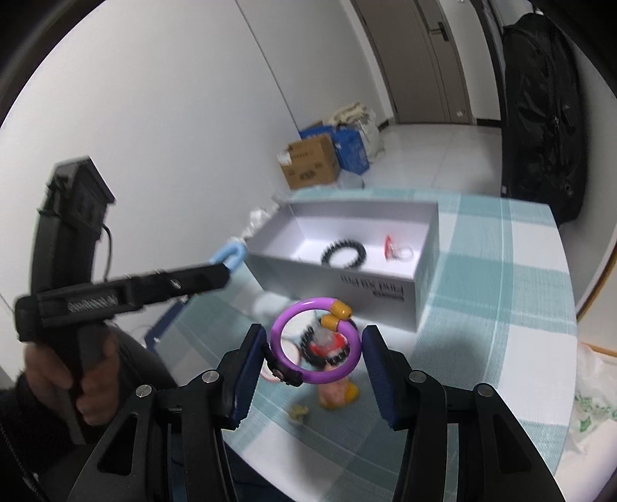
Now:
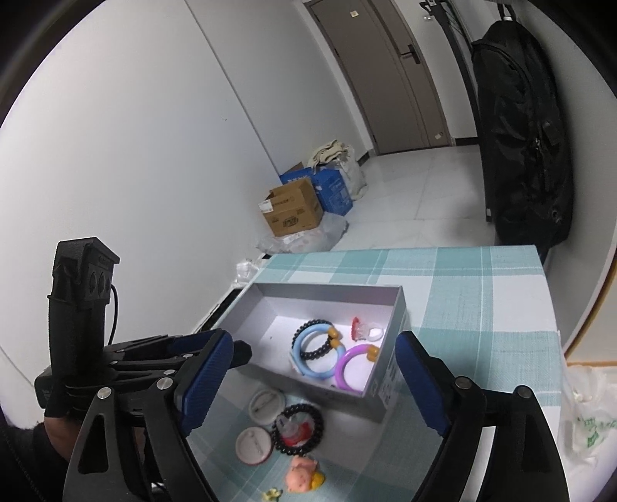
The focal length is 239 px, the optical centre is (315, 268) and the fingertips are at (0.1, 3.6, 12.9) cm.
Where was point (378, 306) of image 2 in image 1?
[413, 223]
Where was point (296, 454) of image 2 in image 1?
[328, 365]
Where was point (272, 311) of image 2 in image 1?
[301, 233]
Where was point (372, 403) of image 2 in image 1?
[417, 295]
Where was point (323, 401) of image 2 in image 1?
[358, 304]
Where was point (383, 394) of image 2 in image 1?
[421, 295]
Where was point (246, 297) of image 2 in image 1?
[275, 217]
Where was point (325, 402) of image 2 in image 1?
[360, 305]
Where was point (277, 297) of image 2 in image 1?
[309, 217]
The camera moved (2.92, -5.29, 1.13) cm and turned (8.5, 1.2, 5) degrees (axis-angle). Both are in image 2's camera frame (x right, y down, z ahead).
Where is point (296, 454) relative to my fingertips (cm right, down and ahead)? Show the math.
Match in image 1: (328, 365)
Lens distortion: too large to triangulate
Depth: about 15.1 cm
Right of the camera: about -1.6 cm
Down from the camera: about 15.2 cm
Offset = (right, down, depth) - fingertips = (-1.6, 15.2, 15.1) - (0.1, 3.6, 12.9) = (-1.7, 11.6, 2.2) cm
Between the fingers? no
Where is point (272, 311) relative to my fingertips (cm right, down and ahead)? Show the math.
Match in image 1: (301, 233)
Lens distortion: small
Corrected for the turn = (301, 233) rotated by (-8.5, -1.2, -5) degrees = (295, 270)
Disparity in y = 270 - 311 = -41 px
Pixels from centre = 270 - 268 = 2 px
Depth = (focal length * move down - pixels from centre * move ahead) / disparity = (239 * (-5.29) - 2 * 1.13) / (-41) = (-1264.31 - 2.26) / (-41) = -1266.57 / (-41) = 30.9 cm
Right of the camera: about -5.7 cm
Down from the camera: about 5.7 cm
Offset = (right, down, depth) - fingertips = (-5.7, 5.7, 30.9) - (0.1, 3.6, 12.9) = (-5.8, 2.1, 18.0) cm
Between the fingers? no
